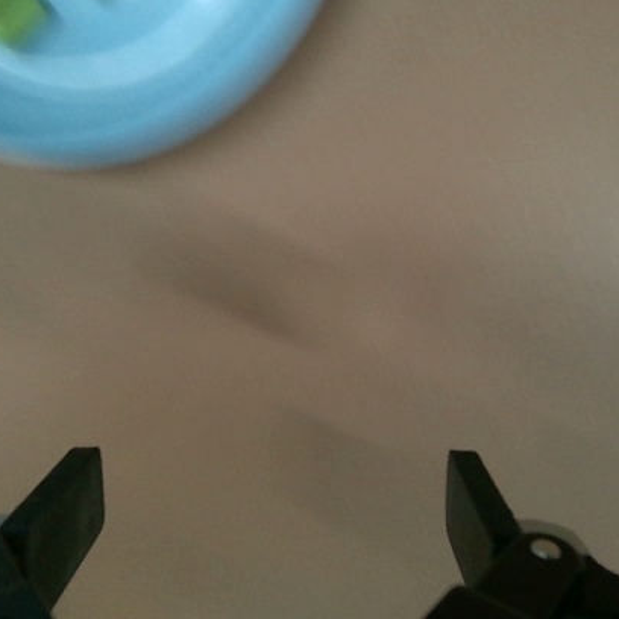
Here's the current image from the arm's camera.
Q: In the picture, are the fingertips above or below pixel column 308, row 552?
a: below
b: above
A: b
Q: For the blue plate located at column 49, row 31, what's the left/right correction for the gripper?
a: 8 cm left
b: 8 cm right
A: a
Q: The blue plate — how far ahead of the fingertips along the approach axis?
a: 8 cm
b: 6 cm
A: b
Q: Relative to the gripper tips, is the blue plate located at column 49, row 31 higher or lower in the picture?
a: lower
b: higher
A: b
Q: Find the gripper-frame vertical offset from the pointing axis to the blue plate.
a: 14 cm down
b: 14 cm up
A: b
